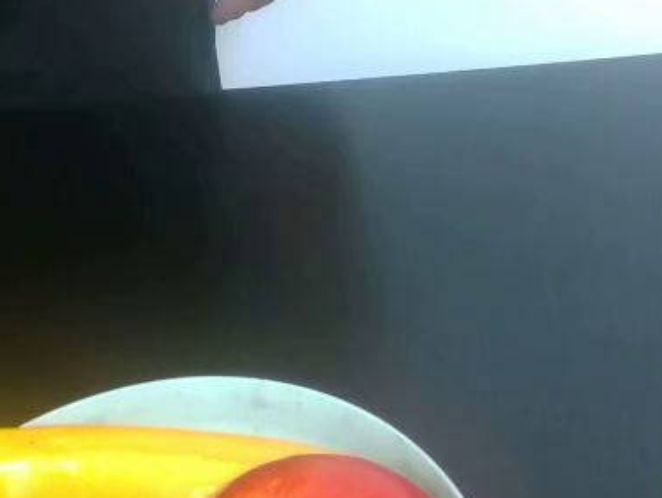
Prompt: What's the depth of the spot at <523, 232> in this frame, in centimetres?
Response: 47.8 centimetres

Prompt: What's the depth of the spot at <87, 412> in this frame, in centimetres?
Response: 37.5 centimetres

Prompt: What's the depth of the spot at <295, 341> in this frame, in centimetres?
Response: 42.6 centimetres

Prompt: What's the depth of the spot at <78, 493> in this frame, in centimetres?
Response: 31.2 centimetres

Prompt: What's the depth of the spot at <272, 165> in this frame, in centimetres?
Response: 53.8 centimetres

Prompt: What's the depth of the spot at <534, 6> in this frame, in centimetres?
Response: 64.2 centimetres

